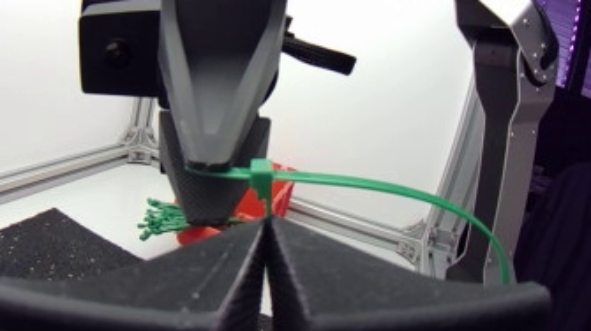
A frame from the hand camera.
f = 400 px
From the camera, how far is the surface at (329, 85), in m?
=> 0.80 meters
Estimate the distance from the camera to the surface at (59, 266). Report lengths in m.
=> 0.45 meters
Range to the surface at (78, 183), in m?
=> 0.70 meters
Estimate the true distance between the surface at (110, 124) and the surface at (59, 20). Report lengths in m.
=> 0.30 meters
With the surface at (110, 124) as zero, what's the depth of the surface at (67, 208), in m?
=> -0.23 meters
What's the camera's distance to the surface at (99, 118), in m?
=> 0.80 meters
